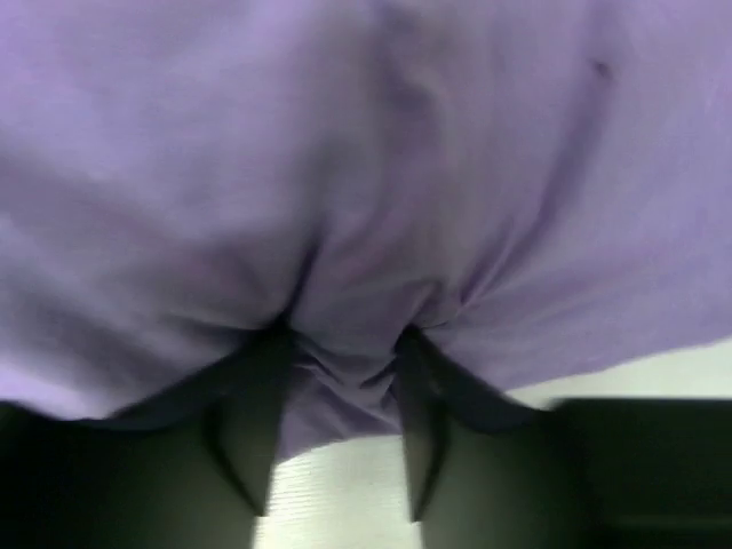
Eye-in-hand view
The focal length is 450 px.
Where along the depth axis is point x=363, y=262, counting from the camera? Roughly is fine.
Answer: 11 centimeters
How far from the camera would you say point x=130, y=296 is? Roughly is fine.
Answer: 12 centimeters
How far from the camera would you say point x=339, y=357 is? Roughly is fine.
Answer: 13 centimeters
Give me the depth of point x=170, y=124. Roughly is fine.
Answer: 10 centimeters
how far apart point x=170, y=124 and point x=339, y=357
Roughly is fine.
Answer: 8 centimeters
